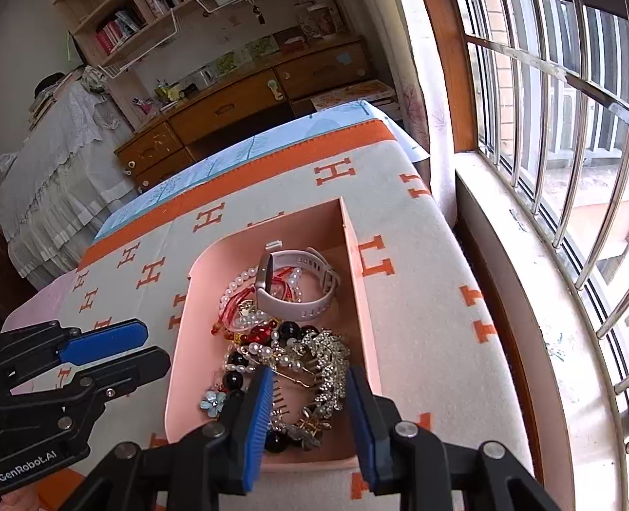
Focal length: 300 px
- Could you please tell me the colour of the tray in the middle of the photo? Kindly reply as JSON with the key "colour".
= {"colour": "pink"}
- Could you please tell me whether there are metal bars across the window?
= Yes, there are.
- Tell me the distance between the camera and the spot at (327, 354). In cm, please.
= 16.6
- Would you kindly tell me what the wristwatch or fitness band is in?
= The tray of jewellery.
